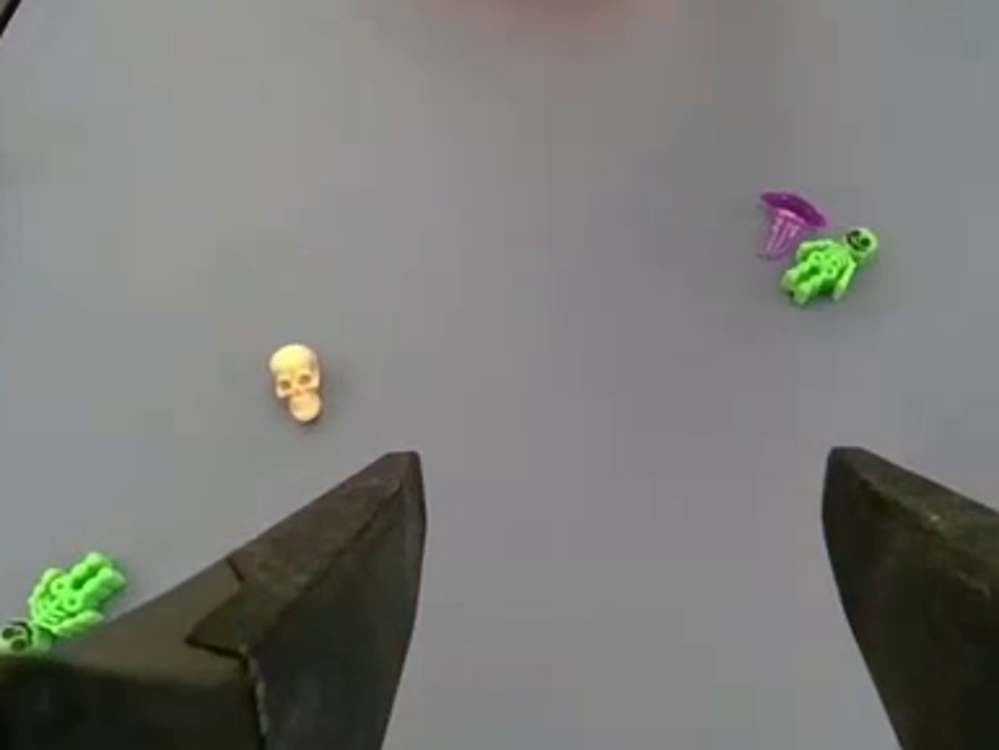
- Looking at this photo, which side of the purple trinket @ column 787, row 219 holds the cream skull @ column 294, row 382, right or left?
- left
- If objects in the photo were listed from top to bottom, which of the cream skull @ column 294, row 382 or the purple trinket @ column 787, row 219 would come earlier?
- the purple trinket
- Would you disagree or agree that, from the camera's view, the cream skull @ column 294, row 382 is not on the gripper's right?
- agree
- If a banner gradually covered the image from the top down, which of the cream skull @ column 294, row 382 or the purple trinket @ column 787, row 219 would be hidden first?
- the purple trinket
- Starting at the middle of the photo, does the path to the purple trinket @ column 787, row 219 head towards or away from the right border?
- towards
